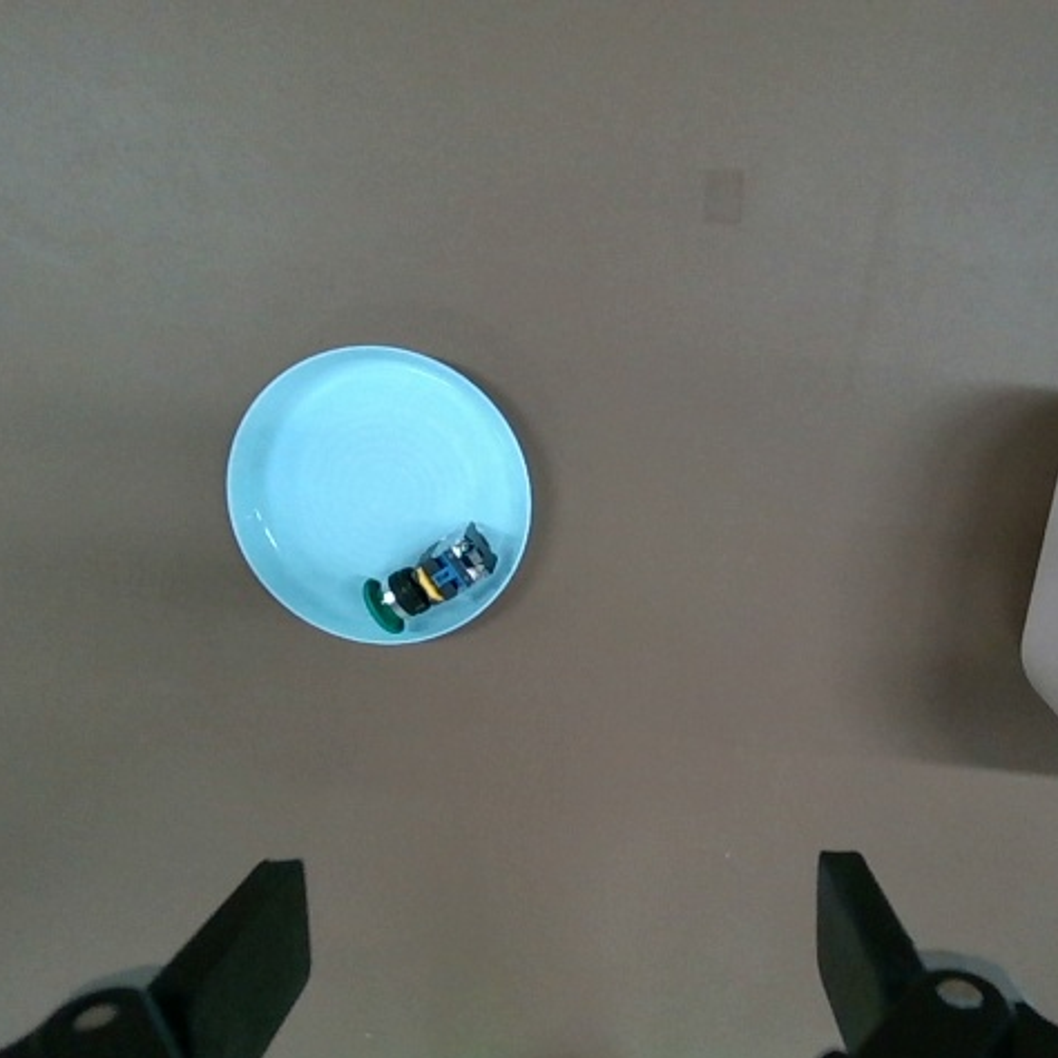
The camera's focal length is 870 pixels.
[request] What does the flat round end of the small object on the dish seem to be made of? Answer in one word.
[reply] Plastic
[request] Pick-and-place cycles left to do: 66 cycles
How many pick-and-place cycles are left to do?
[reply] 66 cycles
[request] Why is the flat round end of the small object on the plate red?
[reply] It's green, not red.
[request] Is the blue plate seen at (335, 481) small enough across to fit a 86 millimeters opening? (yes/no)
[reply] no
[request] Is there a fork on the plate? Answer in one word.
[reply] No
